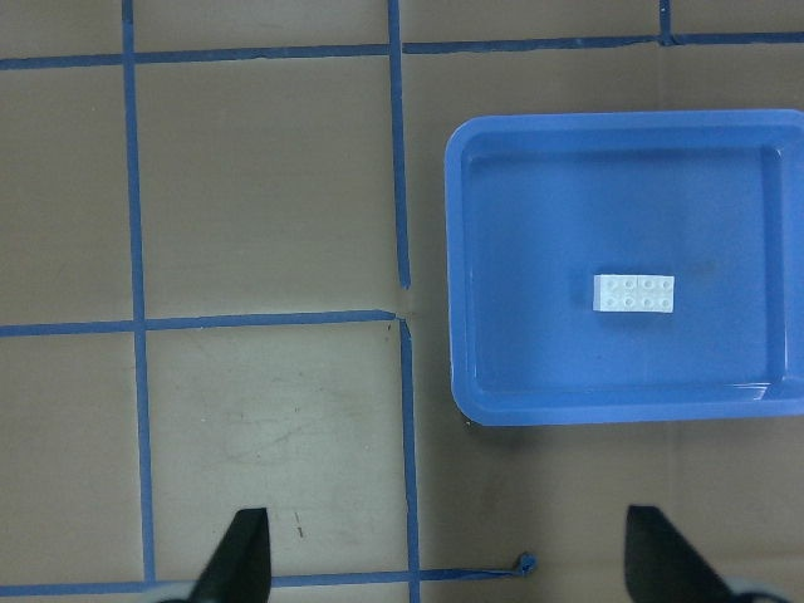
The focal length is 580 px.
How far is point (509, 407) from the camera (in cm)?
50.8
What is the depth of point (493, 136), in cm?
51.0
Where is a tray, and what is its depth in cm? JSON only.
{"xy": [603, 412], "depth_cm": 50.3}
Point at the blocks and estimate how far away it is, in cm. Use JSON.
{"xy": [635, 293], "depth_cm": 51.2}
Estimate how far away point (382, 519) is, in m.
0.533
